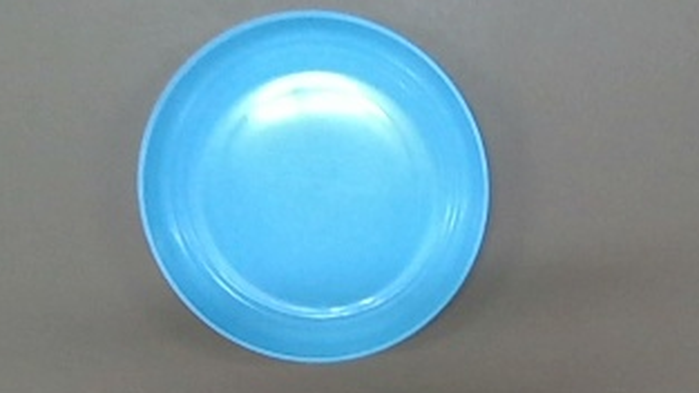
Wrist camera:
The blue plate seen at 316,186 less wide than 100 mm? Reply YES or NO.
NO
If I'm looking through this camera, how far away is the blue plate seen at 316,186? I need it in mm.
506 mm
